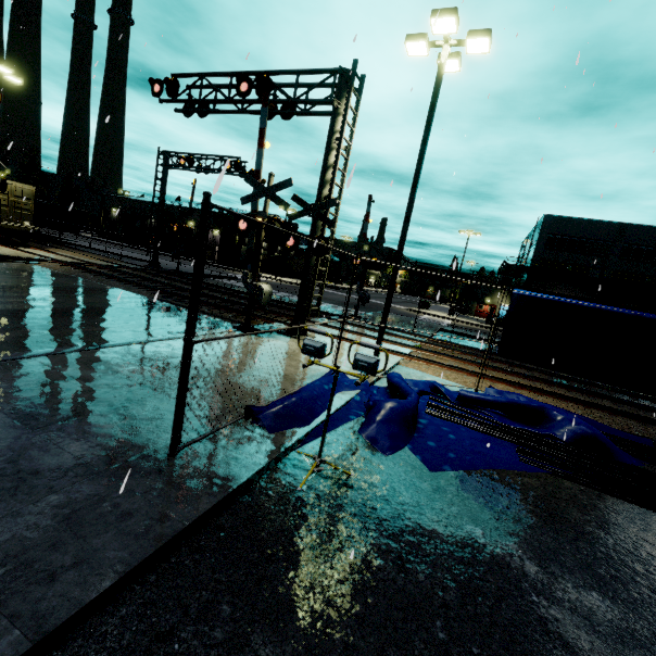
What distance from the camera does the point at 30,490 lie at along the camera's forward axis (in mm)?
3289

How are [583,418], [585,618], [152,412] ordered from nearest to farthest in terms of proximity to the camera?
[585,618] < [152,412] < [583,418]

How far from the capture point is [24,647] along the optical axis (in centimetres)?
210

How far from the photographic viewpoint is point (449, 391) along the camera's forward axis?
31.0ft

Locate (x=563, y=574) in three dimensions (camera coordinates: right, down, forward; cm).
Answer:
(256, 269, 378)

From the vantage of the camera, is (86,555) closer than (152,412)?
Yes

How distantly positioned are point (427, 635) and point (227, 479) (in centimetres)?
241

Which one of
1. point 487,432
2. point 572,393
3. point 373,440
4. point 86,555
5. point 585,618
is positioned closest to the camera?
point 86,555

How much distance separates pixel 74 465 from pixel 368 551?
10.7 ft

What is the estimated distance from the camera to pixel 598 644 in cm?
303

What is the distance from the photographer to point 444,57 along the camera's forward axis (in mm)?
10340

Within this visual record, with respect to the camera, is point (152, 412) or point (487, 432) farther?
point (487, 432)

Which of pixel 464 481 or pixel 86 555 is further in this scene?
pixel 464 481

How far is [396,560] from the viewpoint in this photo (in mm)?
3503

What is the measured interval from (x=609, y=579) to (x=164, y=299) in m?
16.7

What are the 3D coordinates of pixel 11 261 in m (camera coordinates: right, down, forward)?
(-16.41, -3.44, 18.07)

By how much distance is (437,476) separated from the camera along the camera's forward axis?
527cm

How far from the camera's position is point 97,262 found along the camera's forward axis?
2362 centimetres

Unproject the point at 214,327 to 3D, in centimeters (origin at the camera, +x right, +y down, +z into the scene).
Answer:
(-412, -1, 1263)

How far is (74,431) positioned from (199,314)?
10487mm

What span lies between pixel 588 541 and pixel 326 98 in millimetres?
13502

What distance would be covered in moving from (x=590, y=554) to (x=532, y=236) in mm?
55540

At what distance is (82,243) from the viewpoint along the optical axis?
128 feet
